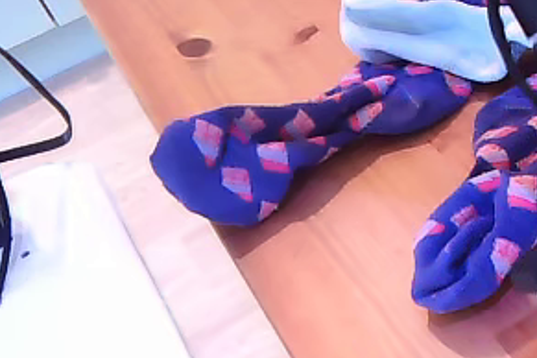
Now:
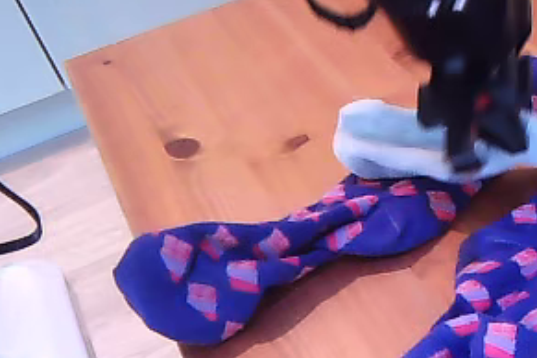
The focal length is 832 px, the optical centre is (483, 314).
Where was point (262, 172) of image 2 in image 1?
[276, 65]
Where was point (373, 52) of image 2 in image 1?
out of view
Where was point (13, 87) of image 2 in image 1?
[5, 28]
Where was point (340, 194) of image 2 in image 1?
[357, 76]
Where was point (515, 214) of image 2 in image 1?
[528, 82]
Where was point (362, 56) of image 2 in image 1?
out of view
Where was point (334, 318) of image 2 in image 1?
[362, 193]
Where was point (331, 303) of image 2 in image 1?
[357, 181]
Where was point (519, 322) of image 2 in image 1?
out of view
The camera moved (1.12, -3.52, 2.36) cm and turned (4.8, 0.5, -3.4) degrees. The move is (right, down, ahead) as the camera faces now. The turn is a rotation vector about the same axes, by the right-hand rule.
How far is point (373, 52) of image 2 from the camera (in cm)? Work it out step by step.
Match in image 1: out of view, so can't triangulate
Depth by eye ≈ 66.2 cm
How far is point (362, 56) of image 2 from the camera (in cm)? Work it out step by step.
Match in image 1: out of view, so can't triangulate
Depth by eye ≈ 66.3 cm
